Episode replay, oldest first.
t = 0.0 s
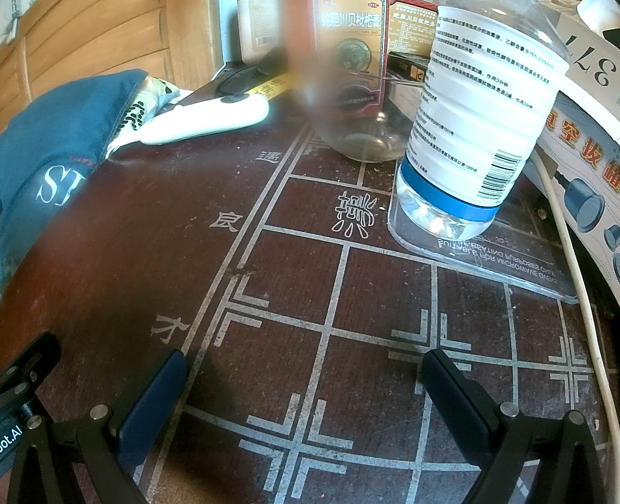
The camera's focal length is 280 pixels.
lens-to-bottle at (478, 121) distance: 0.10m
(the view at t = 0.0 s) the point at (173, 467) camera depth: 0.08m
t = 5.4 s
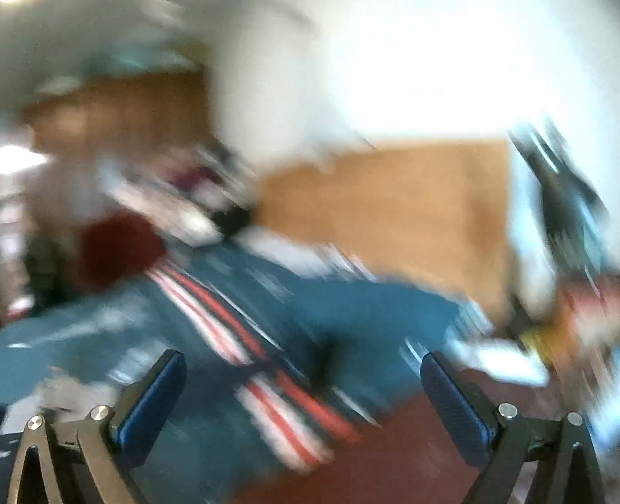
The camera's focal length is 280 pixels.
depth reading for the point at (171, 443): 0.33m
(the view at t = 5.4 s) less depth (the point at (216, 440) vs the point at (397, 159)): The point at (216, 440)
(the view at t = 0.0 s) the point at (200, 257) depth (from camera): 0.16m
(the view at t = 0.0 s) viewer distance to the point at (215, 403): 0.10m
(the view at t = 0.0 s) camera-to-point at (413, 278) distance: 0.15m
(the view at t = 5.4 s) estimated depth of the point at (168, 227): 1.48m
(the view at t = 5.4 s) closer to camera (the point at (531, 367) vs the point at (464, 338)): The point at (531, 367)
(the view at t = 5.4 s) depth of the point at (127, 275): 1.38m
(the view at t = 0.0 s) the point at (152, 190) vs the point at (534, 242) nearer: The point at (534, 242)
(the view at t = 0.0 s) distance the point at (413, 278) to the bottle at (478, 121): 0.09m
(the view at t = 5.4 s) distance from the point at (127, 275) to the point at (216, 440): 1.40m
